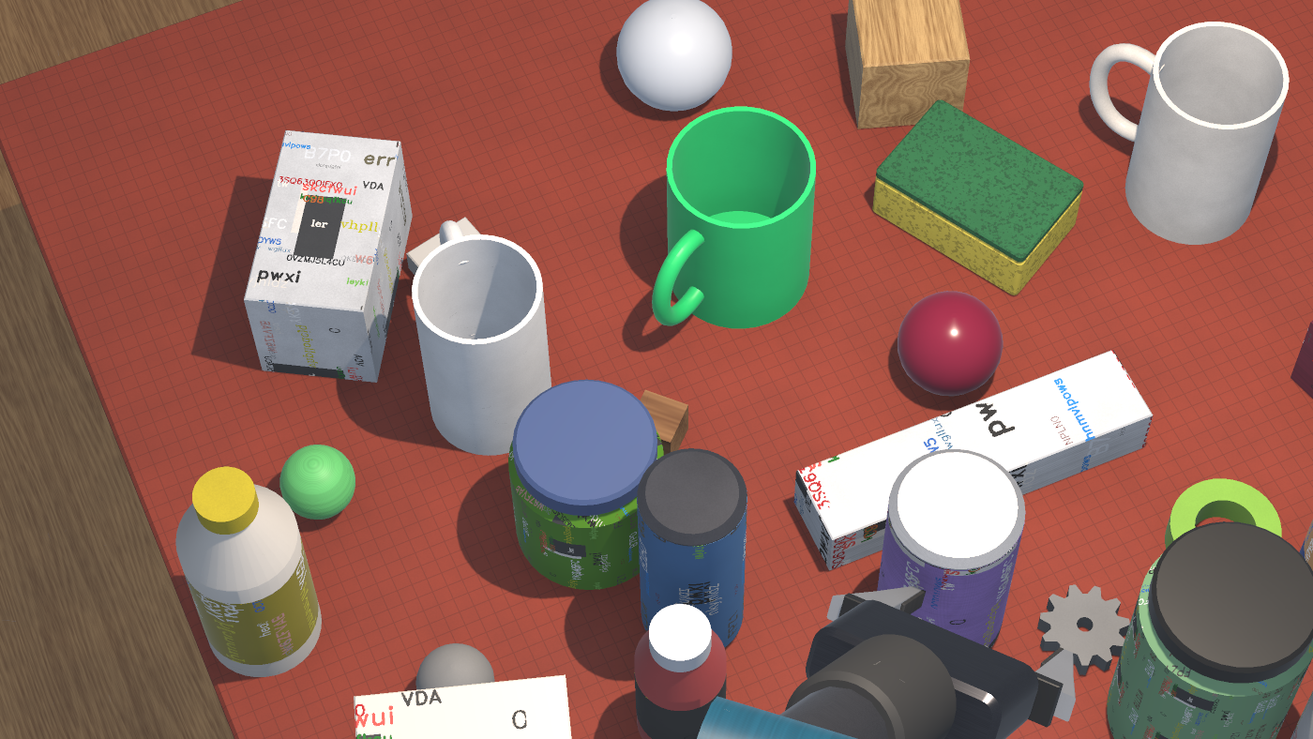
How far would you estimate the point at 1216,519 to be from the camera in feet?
4.70

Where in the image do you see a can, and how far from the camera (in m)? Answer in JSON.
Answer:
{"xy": [955, 540], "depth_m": 1.291}

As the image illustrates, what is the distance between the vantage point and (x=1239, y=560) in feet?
4.14

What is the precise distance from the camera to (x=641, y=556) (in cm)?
133.0

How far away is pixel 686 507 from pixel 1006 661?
6.79 inches

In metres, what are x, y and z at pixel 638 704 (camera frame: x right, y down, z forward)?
(-0.009, 0.167, 1.343)

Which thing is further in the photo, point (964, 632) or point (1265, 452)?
point (1265, 452)

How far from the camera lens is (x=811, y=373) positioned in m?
1.48

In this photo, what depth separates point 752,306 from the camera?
58.25 inches

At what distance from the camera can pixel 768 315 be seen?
4.897 ft

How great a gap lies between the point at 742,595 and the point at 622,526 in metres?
0.07

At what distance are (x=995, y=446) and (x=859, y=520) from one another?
8.5 cm

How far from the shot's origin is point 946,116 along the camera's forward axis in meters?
1.52

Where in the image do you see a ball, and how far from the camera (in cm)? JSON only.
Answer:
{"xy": [674, 53], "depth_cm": 152.4}

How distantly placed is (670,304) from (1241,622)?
36.1 centimetres

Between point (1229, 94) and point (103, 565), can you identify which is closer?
point (1229, 94)

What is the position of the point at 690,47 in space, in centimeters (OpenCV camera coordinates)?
(1.9, -18.2, 152.5)

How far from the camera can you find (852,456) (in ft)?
4.64

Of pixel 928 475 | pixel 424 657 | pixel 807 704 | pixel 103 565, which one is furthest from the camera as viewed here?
pixel 103 565
